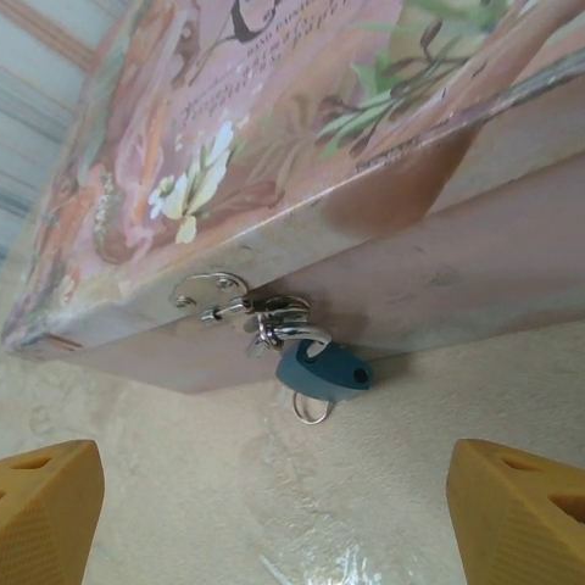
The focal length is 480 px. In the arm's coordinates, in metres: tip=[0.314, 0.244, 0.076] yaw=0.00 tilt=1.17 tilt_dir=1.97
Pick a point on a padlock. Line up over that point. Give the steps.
Padlock: pixel (323, 369)
Spot straight below the gripper: (430, 498)
Gap right in the picture ≈ -0.016 m
Gap up in the picture ≈ 0.036 m
Picture right, in the arm's axes = (cos(yaw), sin(yaw)) = (cos(0.00), sin(0.00)) = (1.000, 0.000)
Picture up, in the arm's axes = (-sin(yaw), cos(yaw)) = (0.000, 1.000)
Move = gap right * picture right + gap up * picture up = -0.016 * (1.000, 0.000) + 0.036 * (0.000, 1.000) = (-0.016, 0.036) m
New position = tip + move = (0.314, 0.244) + (-0.016, 0.036) = (0.298, 0.280) m
Distance to move = sqrt((-0.016)^2 + 0.036^2) = 0.039 m
Lined up to begin with (within 0.02 m)? 0.039 >= 0.02, so no
